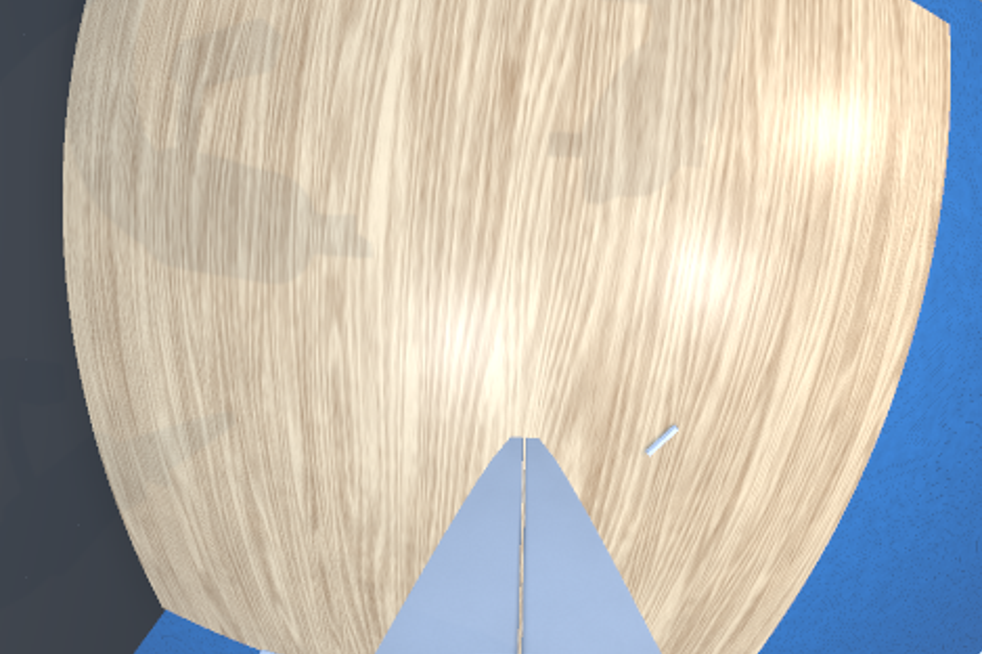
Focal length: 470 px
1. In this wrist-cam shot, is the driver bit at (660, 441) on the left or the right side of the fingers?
right
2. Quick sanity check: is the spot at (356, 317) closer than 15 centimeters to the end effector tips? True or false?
false
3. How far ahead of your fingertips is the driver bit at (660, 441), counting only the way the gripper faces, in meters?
0.193 meters
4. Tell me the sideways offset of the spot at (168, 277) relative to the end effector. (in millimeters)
343 millimeters to the left
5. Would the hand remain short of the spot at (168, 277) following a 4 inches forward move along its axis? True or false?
true
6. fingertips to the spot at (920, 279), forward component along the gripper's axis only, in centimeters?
19.9 centimeters
